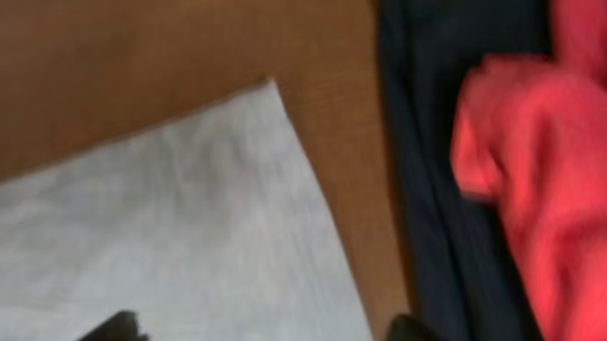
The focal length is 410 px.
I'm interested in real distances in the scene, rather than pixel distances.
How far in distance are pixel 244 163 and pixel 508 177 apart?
0.12 m

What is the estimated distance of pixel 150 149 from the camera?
223 mm

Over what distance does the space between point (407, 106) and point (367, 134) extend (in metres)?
0.02

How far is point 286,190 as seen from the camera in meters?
0.21

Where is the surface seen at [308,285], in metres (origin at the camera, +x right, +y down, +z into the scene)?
(0.002, 0.057, 0.204)

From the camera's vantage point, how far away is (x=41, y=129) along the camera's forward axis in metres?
0.23

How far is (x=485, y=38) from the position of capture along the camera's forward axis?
8.33 inches

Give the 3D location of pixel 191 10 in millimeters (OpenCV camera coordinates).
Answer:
(-66, -94, 239)

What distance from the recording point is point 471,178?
189mm

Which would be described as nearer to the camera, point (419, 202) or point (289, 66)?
point (419, 202)

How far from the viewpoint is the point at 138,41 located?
0.24 meters

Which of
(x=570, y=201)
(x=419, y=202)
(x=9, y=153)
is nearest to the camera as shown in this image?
(x=570, y=201)

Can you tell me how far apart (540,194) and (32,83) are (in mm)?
273

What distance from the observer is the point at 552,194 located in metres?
0.18

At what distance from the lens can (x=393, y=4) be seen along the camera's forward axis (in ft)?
0.73

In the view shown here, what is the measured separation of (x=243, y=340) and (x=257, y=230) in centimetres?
5.4

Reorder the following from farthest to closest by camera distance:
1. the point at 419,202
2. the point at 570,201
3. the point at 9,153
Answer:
the point at 9,153
the point at 419,202
the point at 570,201

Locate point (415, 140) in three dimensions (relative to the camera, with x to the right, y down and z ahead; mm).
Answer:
(53, -14, 206)

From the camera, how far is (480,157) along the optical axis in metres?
0.19

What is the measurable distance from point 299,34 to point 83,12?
0.442ft

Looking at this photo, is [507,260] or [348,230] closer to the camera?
[507,260]

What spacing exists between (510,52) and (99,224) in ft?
0.75
